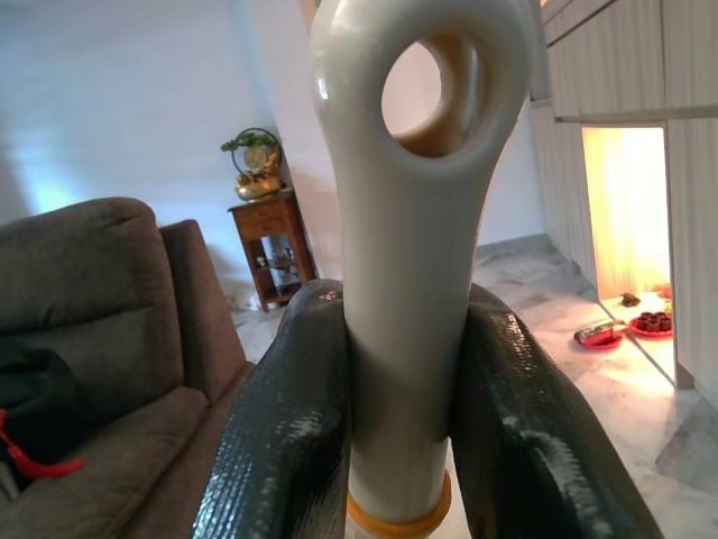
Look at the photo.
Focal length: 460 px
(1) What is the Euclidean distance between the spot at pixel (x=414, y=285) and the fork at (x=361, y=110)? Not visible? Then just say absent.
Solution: absent
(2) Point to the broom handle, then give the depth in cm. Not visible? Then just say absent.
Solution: (x=410, y=226), 6.2 centimeters
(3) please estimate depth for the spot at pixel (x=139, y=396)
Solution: 83.5 centimeters
